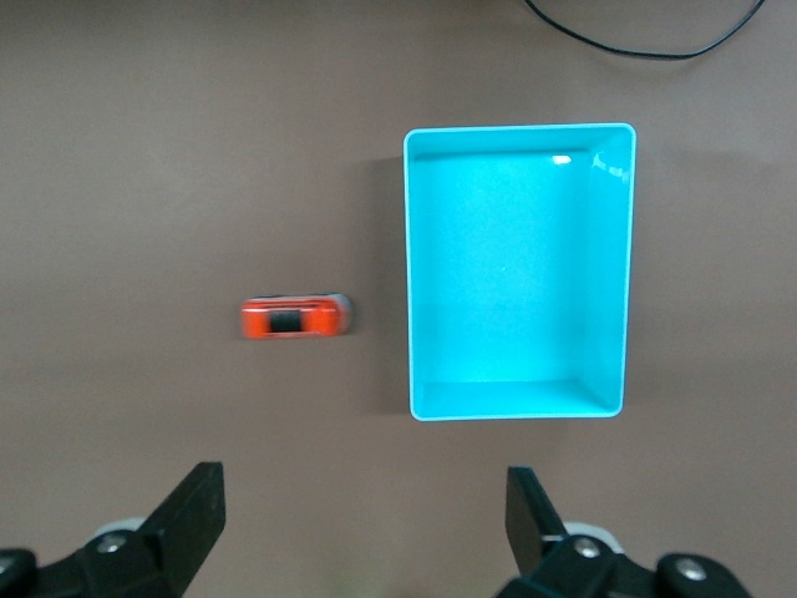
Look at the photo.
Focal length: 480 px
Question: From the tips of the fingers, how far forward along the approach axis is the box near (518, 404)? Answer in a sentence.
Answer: The forward offset of the box near (518, 404) from the gripper's fingertips along the approach axis is 39.6 cm.

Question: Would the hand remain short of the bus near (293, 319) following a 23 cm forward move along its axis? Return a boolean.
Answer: True

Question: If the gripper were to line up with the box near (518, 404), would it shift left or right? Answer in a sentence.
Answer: In the photo, the box near (518, 404) is found to the right of the gripper.

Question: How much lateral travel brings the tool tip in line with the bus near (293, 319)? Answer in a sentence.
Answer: The sideways correction needed to align the end effector with the bus near (293, 319) is 11.6 cm left.

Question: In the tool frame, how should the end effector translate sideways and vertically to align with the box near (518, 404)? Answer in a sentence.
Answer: In the gripper's frame, pointing the fingers straight at the box near (518, 404) calls for a shift of 15.4 cm right and 10.9 cm down.

